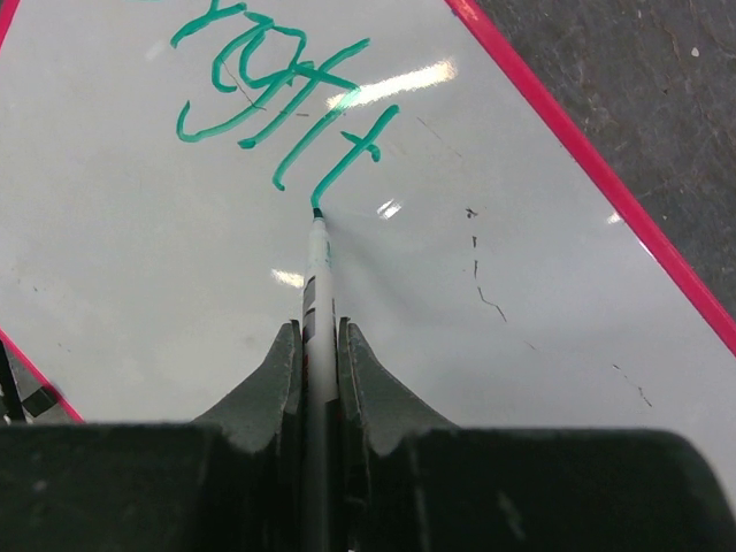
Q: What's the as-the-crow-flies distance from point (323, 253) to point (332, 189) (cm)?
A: 2.9 cm
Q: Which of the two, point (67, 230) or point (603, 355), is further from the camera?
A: point (67, 230)
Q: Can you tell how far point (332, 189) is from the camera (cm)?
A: 18.1 cm
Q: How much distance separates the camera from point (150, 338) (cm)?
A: 24.5 cm
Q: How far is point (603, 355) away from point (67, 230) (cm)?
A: 24.2 cm
